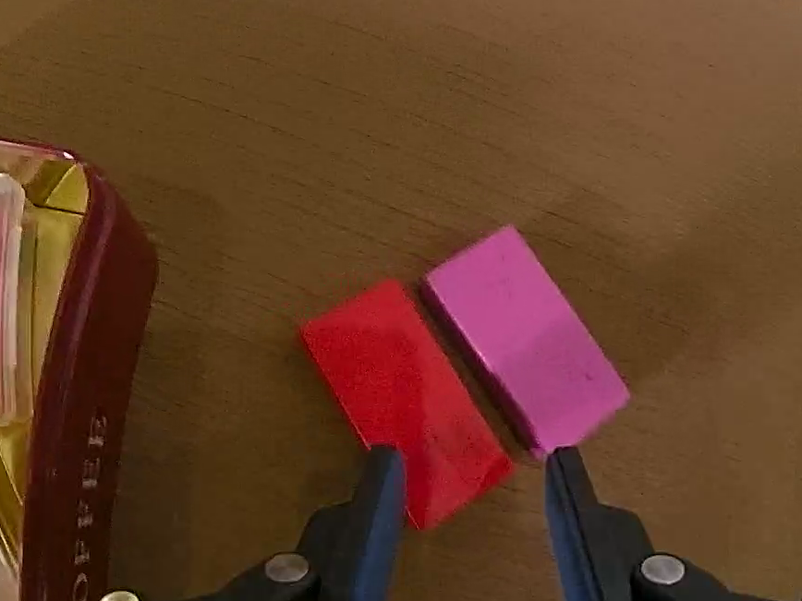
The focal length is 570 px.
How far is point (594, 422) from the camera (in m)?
0.132
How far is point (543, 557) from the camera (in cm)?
13.5
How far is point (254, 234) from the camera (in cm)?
13.9
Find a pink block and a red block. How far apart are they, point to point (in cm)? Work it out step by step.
Pink block: at (556, 386), depth ≈ 13.3 cm
Red block: at (397, 390), depth ≈ 12.7 cm
Gap in the image plane ≈ 3.7 cm
Depth gap = 13.3 - 12.7 = 0.6 cm
Distance = √(gap in the image plane² + depth gap²) = √(3.7² + 0.6²) = 3.7 cm
